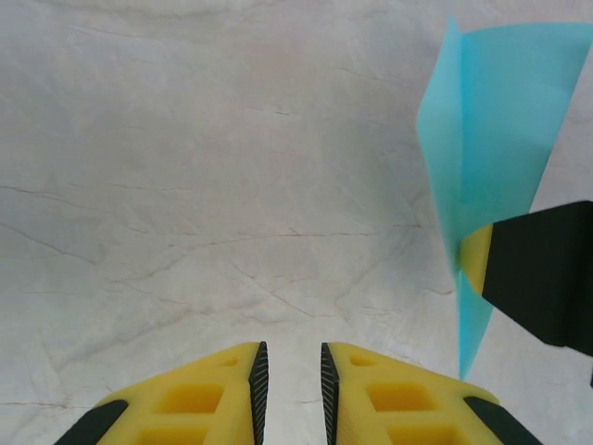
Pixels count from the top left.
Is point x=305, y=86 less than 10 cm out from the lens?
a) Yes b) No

b) No

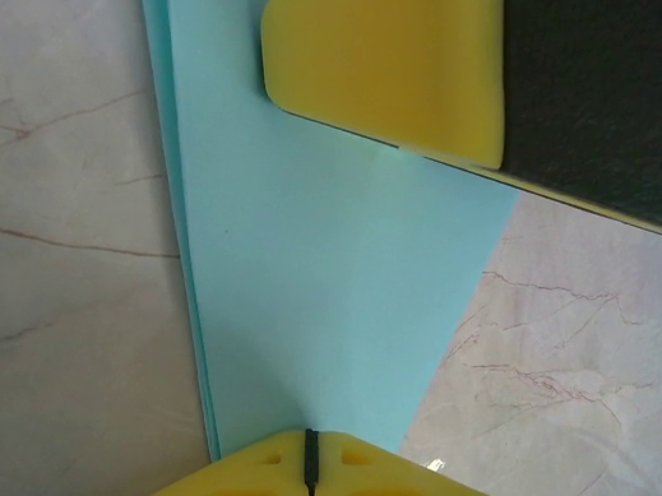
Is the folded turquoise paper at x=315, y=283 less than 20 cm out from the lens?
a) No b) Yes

b) Yes

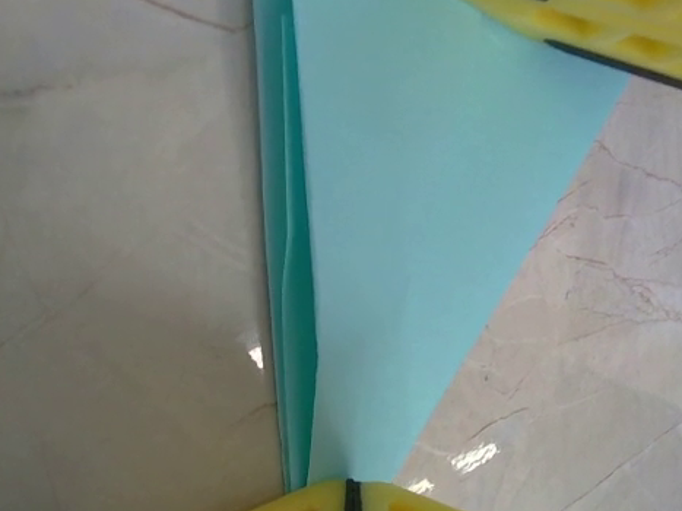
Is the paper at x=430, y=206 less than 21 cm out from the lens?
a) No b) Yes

b) Yes

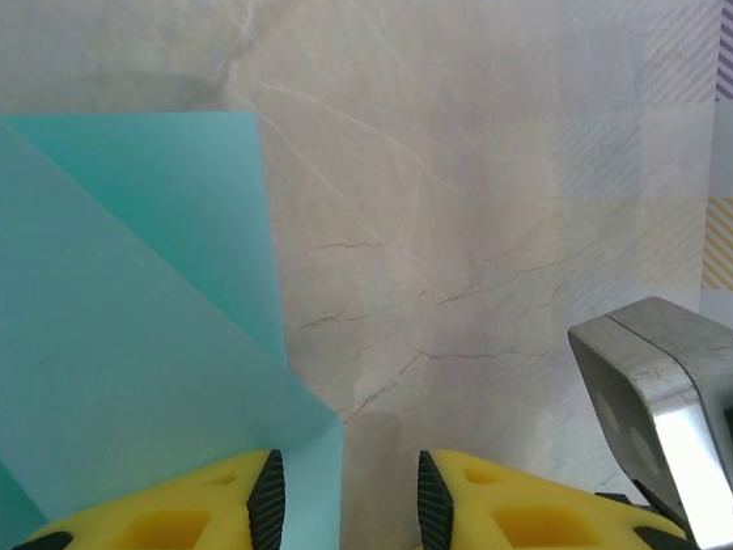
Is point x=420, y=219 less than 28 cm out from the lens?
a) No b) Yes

b) Yes

